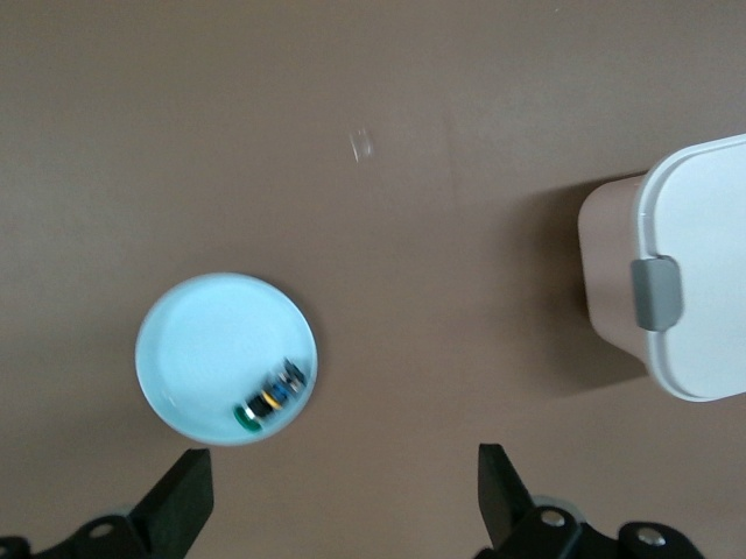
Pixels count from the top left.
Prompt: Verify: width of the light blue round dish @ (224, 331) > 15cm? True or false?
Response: True.

